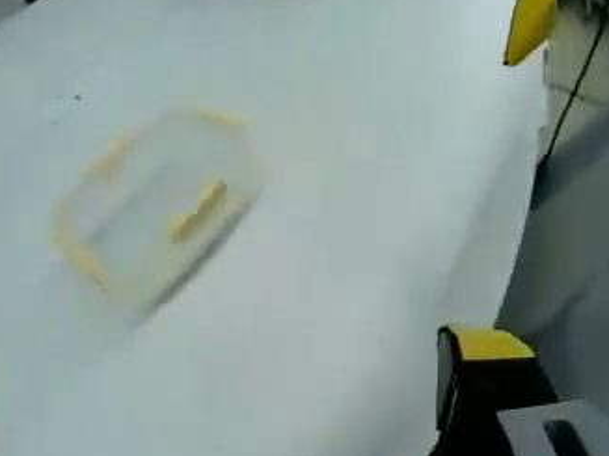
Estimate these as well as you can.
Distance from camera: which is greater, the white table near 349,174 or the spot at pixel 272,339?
I think the white table near 349,174.

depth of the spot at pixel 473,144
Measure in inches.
About 16.4 inches from the camera.

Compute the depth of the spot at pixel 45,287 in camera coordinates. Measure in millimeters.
Looks like 319 millimeters.

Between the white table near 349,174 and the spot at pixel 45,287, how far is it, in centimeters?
I'd say 32.1 centimeters.

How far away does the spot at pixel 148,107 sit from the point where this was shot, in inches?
Approximately 18.2 inches.

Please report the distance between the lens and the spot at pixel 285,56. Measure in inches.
Close to 20.2 inches.

